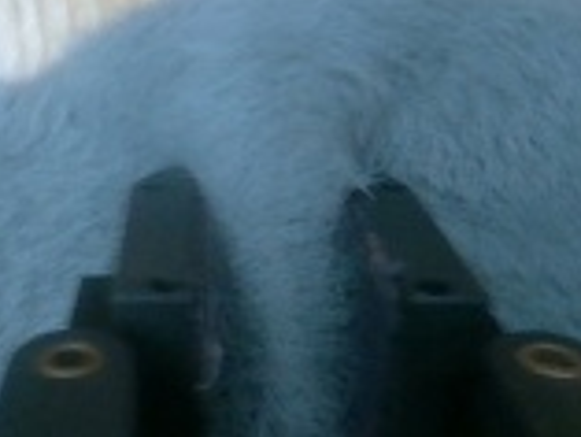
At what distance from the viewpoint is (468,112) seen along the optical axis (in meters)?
0.10

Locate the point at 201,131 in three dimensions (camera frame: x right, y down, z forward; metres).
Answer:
(-0.010, -0.010, 0.093)

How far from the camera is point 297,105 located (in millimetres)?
93

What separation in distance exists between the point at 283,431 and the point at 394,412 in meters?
0.02

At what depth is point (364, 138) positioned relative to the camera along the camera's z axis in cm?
9.4

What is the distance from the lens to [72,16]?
5.43 inches

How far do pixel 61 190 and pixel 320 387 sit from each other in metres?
0.04

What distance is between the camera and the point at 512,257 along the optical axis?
9.2cm

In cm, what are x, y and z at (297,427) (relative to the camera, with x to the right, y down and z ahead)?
(0.0, 2.2, 8.4)

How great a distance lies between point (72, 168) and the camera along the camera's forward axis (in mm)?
96

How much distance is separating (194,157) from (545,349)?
0.04m

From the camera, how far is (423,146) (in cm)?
9.5

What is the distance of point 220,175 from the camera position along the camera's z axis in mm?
90

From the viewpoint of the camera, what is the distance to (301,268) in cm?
8.6

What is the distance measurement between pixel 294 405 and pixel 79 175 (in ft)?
0.12

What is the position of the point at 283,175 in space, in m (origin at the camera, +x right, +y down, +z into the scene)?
(-0.001, -0.005, 0.089)

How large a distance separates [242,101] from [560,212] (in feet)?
0.12
